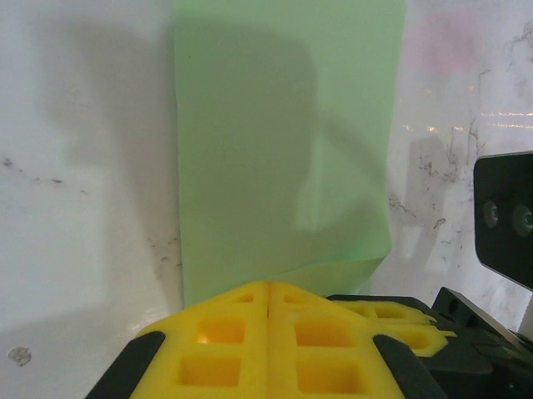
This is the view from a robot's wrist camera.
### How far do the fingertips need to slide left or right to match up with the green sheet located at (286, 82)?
It comes to 0.5 centimeters right.

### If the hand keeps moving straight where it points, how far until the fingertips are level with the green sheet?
Around 3.8 centimeters forward.

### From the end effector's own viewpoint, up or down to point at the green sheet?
I'd say up.

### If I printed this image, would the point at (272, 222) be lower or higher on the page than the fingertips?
In the image, the point at (272, 222) appears higher than the fingertips.

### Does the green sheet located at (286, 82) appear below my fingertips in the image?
No.

